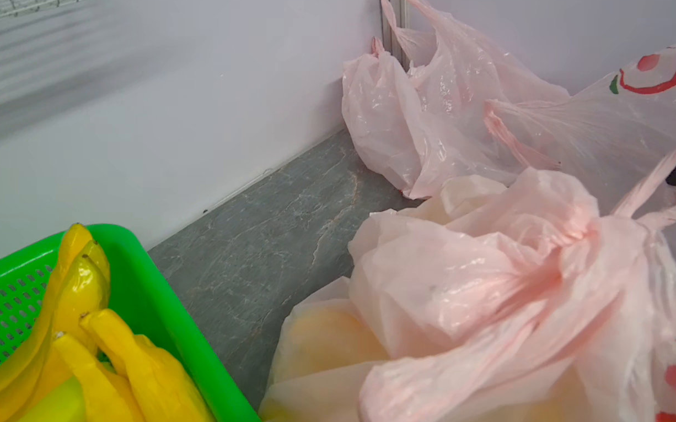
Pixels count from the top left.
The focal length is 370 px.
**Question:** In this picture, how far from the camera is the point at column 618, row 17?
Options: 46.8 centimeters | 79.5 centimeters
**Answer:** 46.8 centimeters

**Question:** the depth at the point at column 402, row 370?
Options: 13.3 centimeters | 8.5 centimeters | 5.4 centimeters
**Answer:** 8.5 centimeters

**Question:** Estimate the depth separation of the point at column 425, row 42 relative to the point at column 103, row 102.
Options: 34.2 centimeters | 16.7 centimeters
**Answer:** 16.7 centimeters

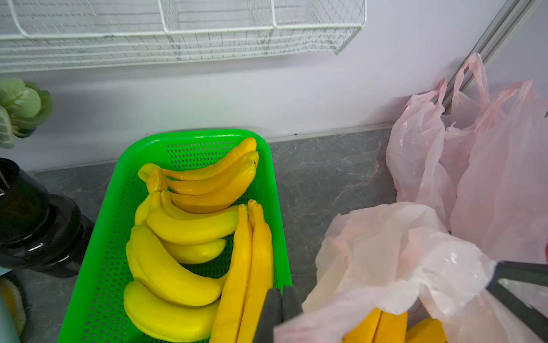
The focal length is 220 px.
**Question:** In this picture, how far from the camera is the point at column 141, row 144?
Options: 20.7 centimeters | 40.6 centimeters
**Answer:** 40.6 centimeters

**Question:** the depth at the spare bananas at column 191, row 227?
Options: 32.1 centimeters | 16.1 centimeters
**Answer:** 32.1 centimeters

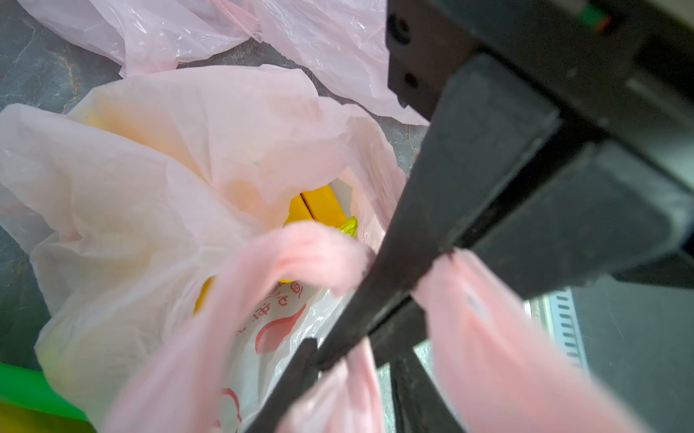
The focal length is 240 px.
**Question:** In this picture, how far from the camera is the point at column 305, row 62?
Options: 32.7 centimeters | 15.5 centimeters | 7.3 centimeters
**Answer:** 32.7 centimeters

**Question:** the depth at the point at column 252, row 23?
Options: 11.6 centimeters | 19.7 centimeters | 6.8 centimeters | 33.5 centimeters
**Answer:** 33.5 centimeters

